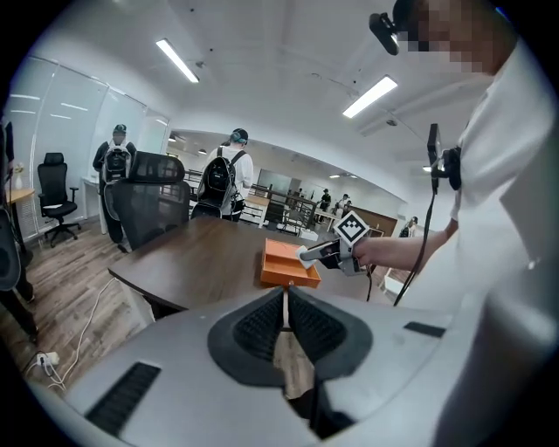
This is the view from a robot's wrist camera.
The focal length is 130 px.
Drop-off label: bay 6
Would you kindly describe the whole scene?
A person in a white top, with their face blurred, holds a device bearing a black-and-white square marker near an orange container on a table. Dark gripper jaws are in the foreground, and other people, some wearing backpacks, stand around the room. There are also black office chairs, and a white cable runs along the floor.
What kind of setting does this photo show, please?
It shows an indoor, office-like room with bright ceiling lights.
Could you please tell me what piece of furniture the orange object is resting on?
On the brown table.
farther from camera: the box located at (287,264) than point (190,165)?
No.
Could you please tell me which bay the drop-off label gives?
The drop-off label gives bay 6.
